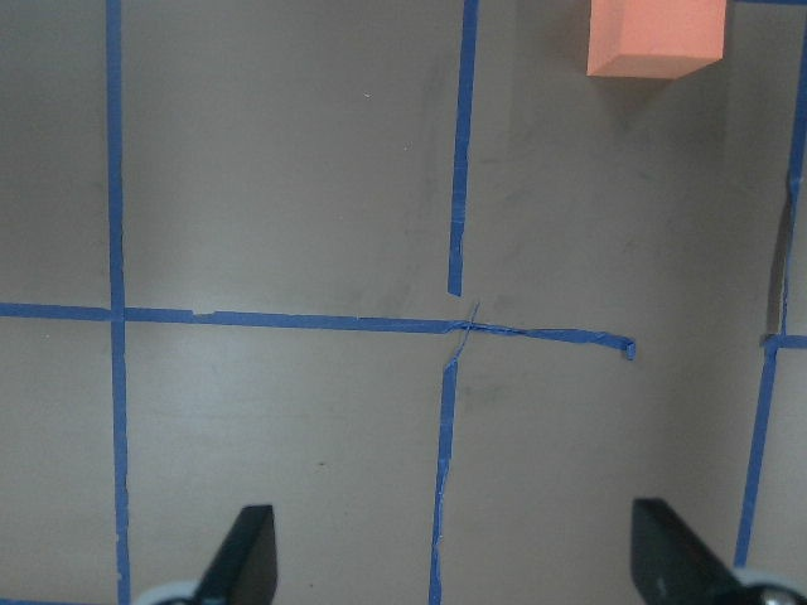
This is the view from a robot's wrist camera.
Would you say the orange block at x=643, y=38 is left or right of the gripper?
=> right
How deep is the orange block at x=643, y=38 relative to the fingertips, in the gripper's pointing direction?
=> 202 millimeters
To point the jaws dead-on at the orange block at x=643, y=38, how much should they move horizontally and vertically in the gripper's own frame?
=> right 128 millimeters / up 197 millimeters
